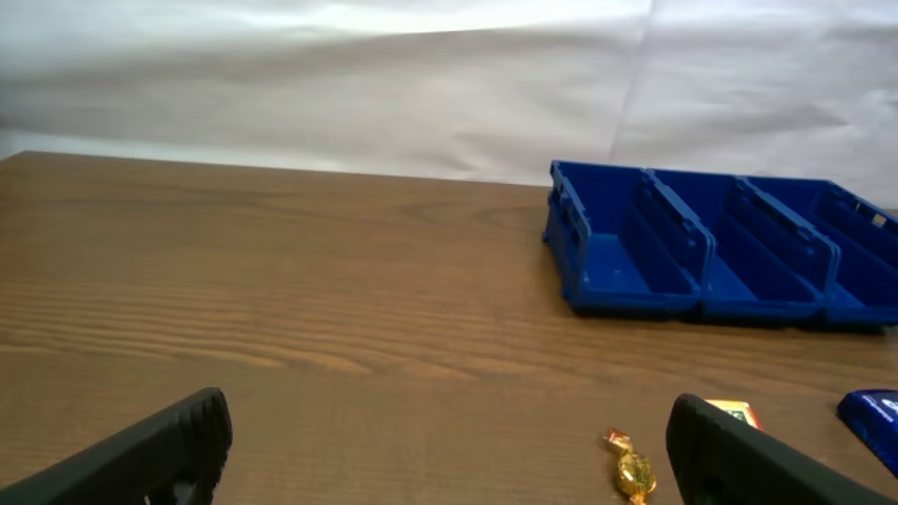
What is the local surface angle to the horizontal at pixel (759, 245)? 82 degrees
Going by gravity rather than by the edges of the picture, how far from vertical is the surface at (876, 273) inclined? 4 degrees
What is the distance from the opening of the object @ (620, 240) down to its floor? 77 millimetres
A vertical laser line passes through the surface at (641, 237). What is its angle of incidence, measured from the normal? 88 degrees
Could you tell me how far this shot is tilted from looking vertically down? 57 degrees
